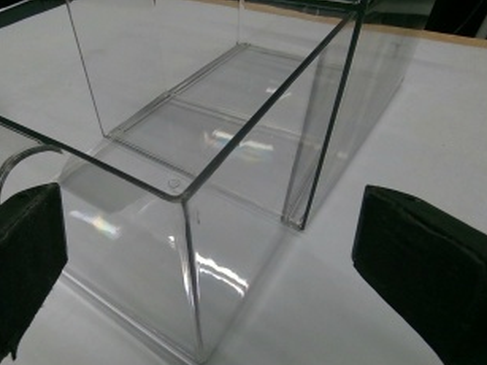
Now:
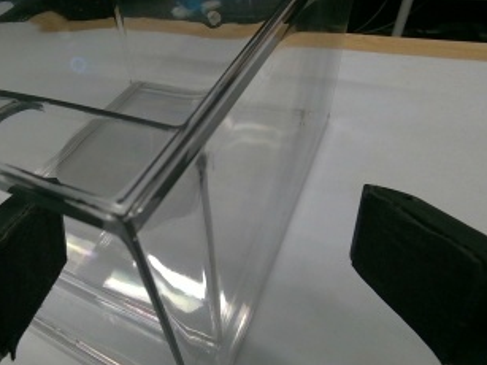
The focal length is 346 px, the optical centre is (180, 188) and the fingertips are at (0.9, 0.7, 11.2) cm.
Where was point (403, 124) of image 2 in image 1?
[465, 93]
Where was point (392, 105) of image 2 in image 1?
[458, 80]
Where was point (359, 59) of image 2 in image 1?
[434, 46]
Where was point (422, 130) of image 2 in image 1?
[480, 98]
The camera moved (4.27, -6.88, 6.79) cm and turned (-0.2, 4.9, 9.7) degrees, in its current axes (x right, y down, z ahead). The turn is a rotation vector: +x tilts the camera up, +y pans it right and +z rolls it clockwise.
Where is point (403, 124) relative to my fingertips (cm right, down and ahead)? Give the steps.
In image 1: (465, 93)
Lens distortion: small
With the camera's turn undone = (465, 93) rotated by (0.2, -4.9, -9.7) degrees = (400, 56)
Parallax in y = 56 - 124 = -68 px
Pixels from centre = 56 - 188 = -132 px
Depth = (focal length × move down - pixels from centre × move ahead) / parallax = (346 × (-6.88) - (-132) × 6.79) / (-68) = (-2380.48 - (-896.28)) / (-68) = -1484.2 / (-68) = 21.8 cm
Right of the camera ≈ 14.2 cm
Down from the camera ≈ -4.1 cm
Offset = (right, down, depth) - fingertips = (14.2, -4.1, 21.8) - (0.9, 0.7, 11.2) = (13.3, -4.8, 10.6) cm
Would closing now pinch that exact spot? no
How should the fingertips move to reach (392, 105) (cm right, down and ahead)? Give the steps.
In image 1: (458, 80)
Lens distortion: small
With the camera's turn undone = (458, 80) rotated by (0.2, -4.9, -9.7) degrees = (392, 45)
Parallax in y = 45 - 105 = -60 px
Pixels from centre = 45 - 188 = -143 px
Depth = (focal length × move down - pixels from centre × move ahead) / parallax = (346 × (-6.88) - (-143) × 6.79) / (-60) = (-2380.48 - (-970.97)) / (-60) = -1409.51 / (-60) = 23.5 cm
Right of the camera ≈ 14.6 cm
Down from the camera ≈ -5.7 cm
Offset = (right, down, depth) - fingertips = (14.6, -5.7, 23.5) - (0.9, 0.7, 11.2) = (13.7, -6.4, 12.3) cm
Would closing now pinch that exact spot? no
